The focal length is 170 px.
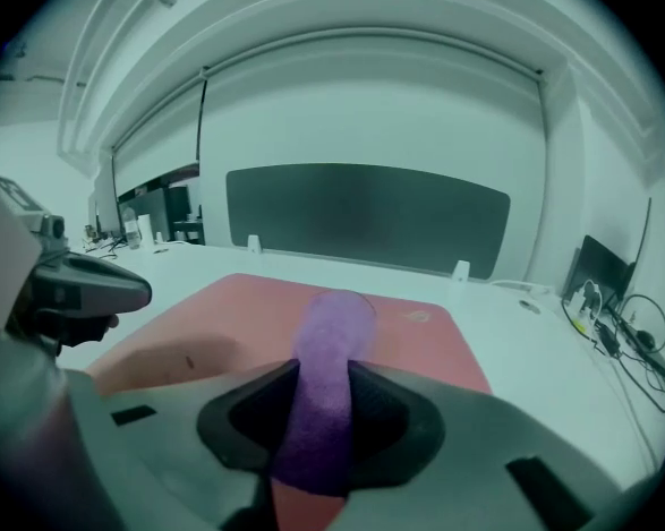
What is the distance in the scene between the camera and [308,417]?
69mm

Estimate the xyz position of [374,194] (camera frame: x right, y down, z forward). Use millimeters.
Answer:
(98, -168, 382)

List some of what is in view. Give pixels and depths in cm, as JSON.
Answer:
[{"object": "cloth", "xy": [323, 375], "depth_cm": 8.5}]

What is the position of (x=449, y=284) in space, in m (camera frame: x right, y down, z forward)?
(0.285, 0.044, 0.372)

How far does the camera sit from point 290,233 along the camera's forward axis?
0.458 meters

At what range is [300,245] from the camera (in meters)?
0.465

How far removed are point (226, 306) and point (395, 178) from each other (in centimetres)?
42.5

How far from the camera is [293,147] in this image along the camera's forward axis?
62.8 centimetres

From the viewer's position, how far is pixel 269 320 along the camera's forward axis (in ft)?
0.702

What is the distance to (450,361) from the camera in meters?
0.161

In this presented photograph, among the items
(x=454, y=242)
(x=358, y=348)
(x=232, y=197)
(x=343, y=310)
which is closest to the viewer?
(x=358, y=348)

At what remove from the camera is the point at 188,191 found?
1.496 m

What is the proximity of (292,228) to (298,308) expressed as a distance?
10.59 inches

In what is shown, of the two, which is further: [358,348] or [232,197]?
[232,197]

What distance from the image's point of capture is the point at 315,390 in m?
0.078

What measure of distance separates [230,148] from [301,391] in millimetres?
998

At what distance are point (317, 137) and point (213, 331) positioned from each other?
0.733 meters

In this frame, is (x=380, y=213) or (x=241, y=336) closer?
(x=241, y=336)
